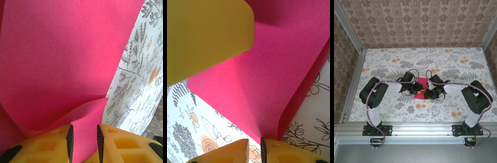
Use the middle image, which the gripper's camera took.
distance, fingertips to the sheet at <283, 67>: 53 millimetres
